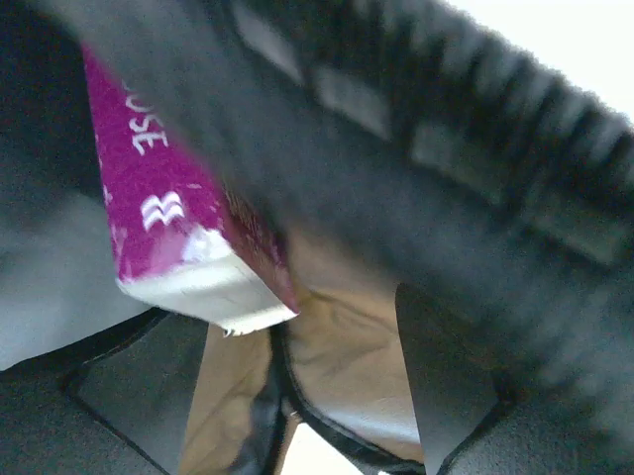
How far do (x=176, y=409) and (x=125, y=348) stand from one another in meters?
0.04

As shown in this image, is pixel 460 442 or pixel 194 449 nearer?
pixel 460 442

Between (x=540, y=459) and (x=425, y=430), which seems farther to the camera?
(x=425, y=430)

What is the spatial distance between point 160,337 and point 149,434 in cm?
2.4

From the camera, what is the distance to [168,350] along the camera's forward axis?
4.23 inches

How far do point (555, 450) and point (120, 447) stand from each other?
3.24 inches

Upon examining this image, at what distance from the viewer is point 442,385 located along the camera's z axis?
9.5 cm

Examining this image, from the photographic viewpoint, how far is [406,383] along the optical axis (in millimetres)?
158

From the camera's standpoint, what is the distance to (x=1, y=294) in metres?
0.15

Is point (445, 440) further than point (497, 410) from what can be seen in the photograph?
Yes

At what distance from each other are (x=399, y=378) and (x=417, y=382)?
4.3 cm

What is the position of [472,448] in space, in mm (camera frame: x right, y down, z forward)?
(30, 41, 77)

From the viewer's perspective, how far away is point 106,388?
0.08 metres

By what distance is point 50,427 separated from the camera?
0.199 ft

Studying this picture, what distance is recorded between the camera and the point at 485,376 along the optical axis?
0.07m

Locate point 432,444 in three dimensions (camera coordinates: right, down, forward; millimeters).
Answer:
(30, 54, 103)

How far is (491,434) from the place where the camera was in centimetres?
6.8
